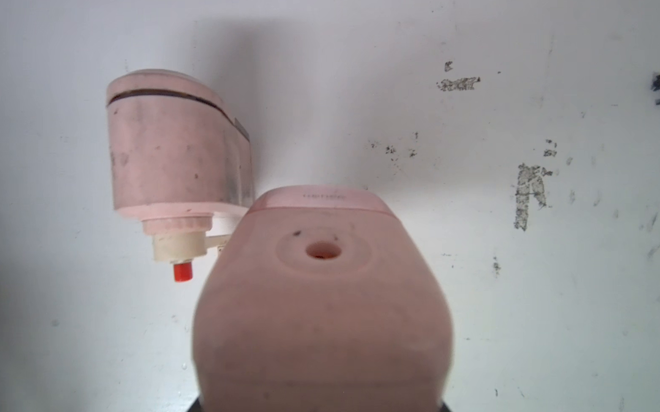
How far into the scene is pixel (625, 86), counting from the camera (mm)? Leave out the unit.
225

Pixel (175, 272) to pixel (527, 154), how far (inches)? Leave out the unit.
9.8

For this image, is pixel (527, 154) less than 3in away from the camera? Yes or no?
no

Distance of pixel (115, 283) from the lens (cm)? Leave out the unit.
20.4

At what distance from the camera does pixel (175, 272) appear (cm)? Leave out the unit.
14.8

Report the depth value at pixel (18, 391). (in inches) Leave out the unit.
7.7

